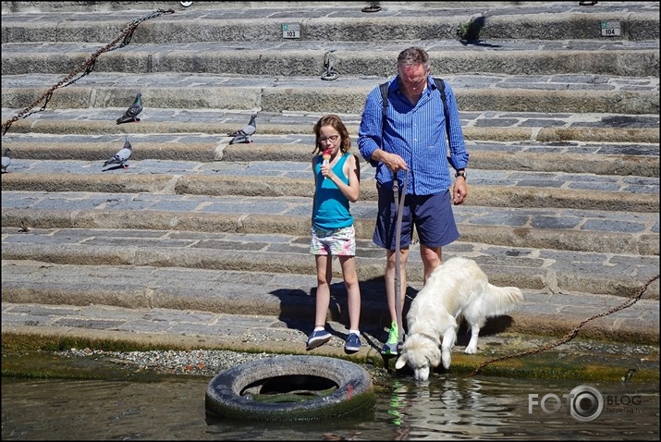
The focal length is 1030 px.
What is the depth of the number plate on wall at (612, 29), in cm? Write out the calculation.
Opposite edges: (600, 29), (621, 29)
True size ≈ 24.7 cm
Size in pixels = 621 − 600 = 21 px
Depth = focal length × true size / size in pixels = 1030 × 24.7 / 21 = 1211.5 cm
